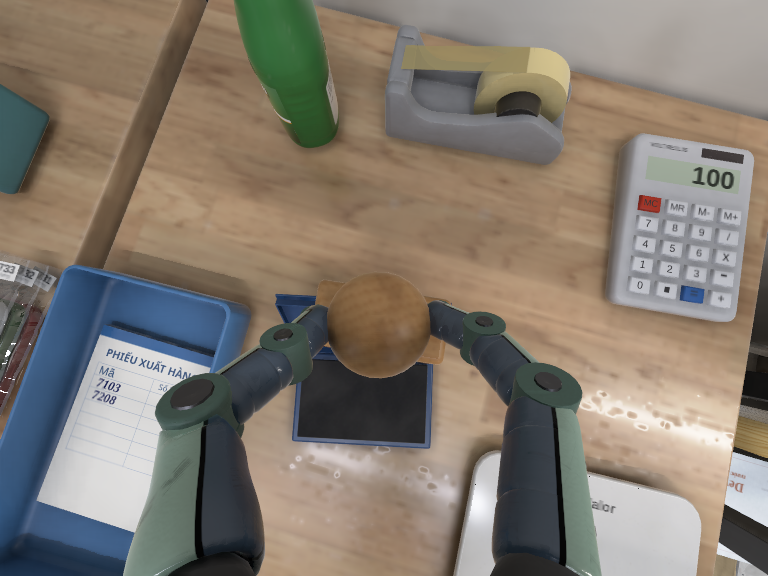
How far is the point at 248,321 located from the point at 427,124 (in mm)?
217

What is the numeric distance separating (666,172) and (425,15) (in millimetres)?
248

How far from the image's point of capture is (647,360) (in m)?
0.252

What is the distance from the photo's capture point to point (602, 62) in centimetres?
26.9

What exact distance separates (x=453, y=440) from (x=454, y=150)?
0.250 meters

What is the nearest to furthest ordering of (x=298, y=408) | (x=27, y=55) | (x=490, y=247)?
(x=298, y=408), (x=490, y=247), (x=27, y=55)

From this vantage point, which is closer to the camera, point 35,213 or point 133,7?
point 35,213

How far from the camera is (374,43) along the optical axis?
0.284m

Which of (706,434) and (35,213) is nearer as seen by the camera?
(706,434)

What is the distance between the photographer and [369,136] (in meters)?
0.274

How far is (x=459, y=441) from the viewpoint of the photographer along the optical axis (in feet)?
0.806

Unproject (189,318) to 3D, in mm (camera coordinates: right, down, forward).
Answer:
(-164, 26, 254)

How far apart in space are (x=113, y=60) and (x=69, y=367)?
11.04 inches

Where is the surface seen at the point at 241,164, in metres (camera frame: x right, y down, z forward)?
(-0.128, -0.111, 0.272)

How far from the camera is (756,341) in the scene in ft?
3.259

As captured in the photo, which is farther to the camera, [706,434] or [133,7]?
[133,7]

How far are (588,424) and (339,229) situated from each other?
26.3cm

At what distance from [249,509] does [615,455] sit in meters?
0.307

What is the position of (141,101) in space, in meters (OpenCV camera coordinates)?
(-0.226, -0.174, 0.282)

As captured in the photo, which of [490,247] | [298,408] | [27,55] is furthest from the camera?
[27,55]

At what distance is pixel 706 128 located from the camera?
0.274m

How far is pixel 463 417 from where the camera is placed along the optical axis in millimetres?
248

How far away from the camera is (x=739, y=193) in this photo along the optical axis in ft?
0.816
